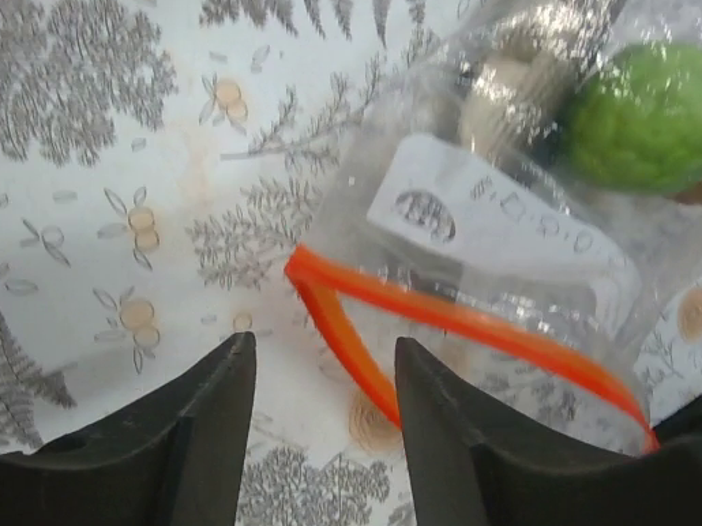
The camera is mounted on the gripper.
### How much farther away does the spot at (371, 519) sit than the spot at (97, 368), in millimetres? Answer in a sentence.
The distance from the camera to the spot at (371, 519) minus the distance to the spot at (97, 368) comes out to 68 mm.

### Hey, which is nearer the camera, the spot at (679, 181) or the spot at (22, 316)? Answer in a sentence.
From the camera's viewpoint, the closer of the spot at (679, 181) and the spot at (22, 316) is the spot at (22, 316).

### How far does the camera sit from the spot at (41, 346), in millimetres? Answer in a sentence.
Looking through the camera, the spot at (41, 346) is about 188 mm away.

### Where along the depth axis is the spot at (40, 105), counting from the camera, in millimetres? Answer in a sentence.
Relative to the camera, the spot at (40, 105) sits at a depth of 183 mm.

### At what distance from the camera does the spot at (164, 258) appear, in millimetres? Answer in a sentence.
The estimated depth of the spot at (164, 258) from the camera is 207 mm.

### how far apart the spot at (679, 181) and the spot at (22, 316)
[millimetres] Answer in a sentence.
The spot at (679, 181) and the spot at (22, 316) are 301 mm apart.

